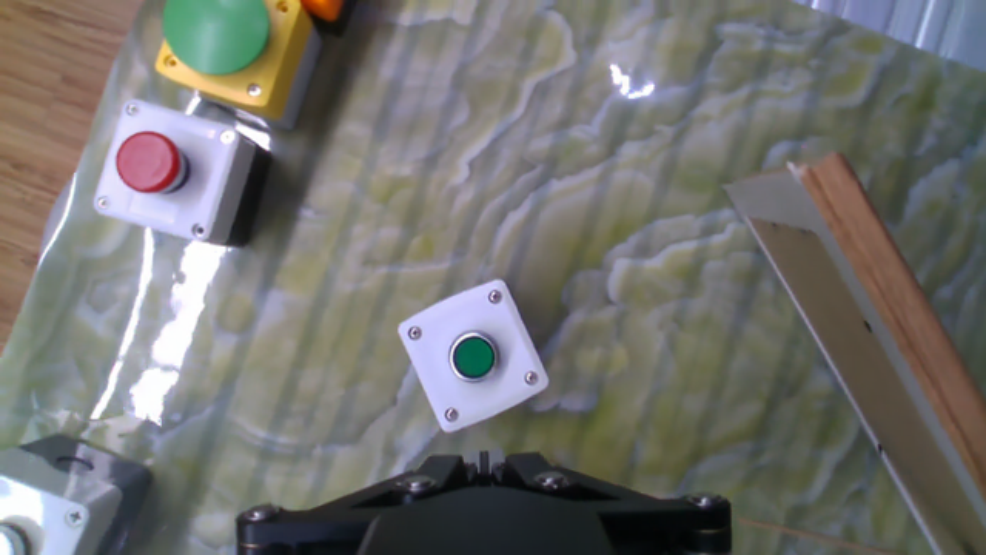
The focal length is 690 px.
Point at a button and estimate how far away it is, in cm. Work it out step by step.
Pixel: (151, 164)
Endpoints: (152, 133), (152, 191)
Size in pixels = 191 - 133 = 58 px
True size ≈ 3.3 cm
Distance from the camera = focal length · true size / size in pixels = 690 · 3.3 / 58 = 39.3 cm
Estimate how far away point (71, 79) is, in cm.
130.5
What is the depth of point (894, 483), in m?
0.483
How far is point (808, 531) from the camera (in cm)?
48.3
